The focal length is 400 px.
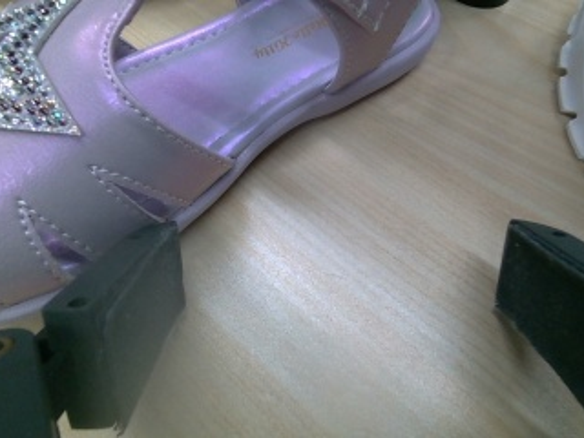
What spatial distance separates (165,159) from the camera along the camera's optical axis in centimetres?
9.3

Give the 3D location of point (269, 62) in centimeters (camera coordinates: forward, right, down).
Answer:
(12.0, -0.7, -4.7)

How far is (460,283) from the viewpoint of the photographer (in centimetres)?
10.3

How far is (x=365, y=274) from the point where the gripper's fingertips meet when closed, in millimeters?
13

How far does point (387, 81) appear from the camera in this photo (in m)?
0.134

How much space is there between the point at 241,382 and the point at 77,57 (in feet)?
0.261

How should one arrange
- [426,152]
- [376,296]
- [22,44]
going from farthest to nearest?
[426,152] → [376,296] → [22,44]

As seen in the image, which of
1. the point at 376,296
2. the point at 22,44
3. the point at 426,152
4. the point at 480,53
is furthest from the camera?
the point at 480,53

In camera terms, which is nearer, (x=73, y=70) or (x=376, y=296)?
(x=73, y=70)

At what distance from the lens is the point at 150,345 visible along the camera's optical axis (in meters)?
0.074

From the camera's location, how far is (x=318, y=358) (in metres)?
0.096

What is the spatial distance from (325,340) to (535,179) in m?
0.080

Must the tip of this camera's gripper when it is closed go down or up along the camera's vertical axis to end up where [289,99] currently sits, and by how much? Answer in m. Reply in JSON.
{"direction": "up", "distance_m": 0.042}

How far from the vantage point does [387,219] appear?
113 mm

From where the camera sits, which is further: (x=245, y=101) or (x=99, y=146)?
(x=245, y=101)

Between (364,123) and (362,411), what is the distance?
0.281 feet

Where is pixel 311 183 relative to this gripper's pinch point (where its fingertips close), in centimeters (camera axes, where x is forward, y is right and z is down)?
(0.7, -0.7, -1.7)

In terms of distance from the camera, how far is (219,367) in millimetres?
96

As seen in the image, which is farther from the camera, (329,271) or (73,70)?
(329,271)

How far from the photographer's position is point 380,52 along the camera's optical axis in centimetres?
12.1

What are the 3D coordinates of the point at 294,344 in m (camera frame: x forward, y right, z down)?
(0.098, 0.001, 0.031)

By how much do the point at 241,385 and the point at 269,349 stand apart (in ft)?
0.034

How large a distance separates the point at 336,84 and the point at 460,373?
0.087 meters

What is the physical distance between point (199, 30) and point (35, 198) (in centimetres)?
6.8

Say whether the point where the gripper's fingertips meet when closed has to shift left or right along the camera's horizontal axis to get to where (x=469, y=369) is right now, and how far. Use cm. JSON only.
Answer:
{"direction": "right", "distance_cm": 2.9}

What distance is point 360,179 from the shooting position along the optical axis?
0.119 metres

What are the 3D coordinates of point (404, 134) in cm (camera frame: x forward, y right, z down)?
(12.7, 3.6, -2.7)
